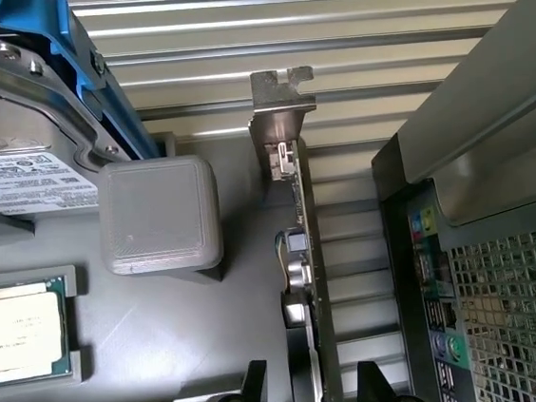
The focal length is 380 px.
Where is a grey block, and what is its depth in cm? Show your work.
Pixel: (159, 215)
Endpoints: (100, 220), (218, 211)
Apparent span = √((218 − 100)² + (220 − 211)²) = 118 px
Actual span ≈ 2.8 cm
Distance from the camera = focal length × actual span / apparent span = 380 × 2.8 / 118 = 9.0 cm
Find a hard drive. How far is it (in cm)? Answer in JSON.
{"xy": [28, 177], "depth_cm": 15.2}
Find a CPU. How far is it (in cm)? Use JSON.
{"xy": [21, 333], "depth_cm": 19.9}
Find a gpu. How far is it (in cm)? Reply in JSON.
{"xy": [302, 237], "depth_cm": 15.4}
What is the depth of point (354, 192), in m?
0.247
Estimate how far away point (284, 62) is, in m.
0.260
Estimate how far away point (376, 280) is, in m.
0.239
